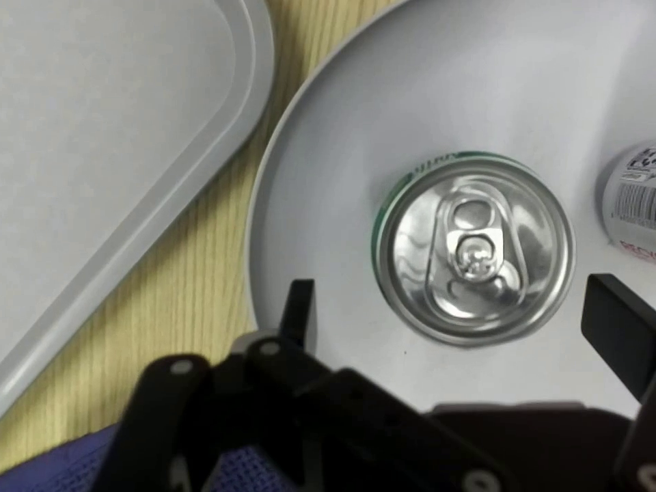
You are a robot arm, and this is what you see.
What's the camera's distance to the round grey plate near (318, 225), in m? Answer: Measured from the camera, the round grey plate near (318, 225) is 0.240m away.
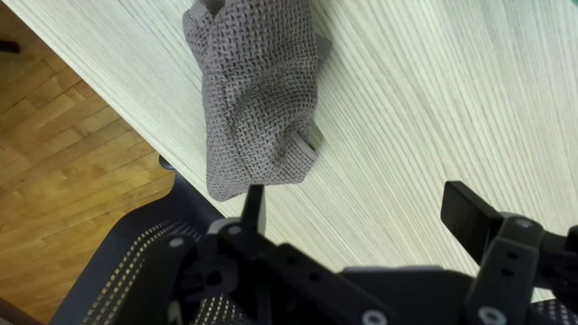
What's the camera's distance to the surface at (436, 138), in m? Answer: Measured from the camera, the surface at (436, 138) is 0.320m away.
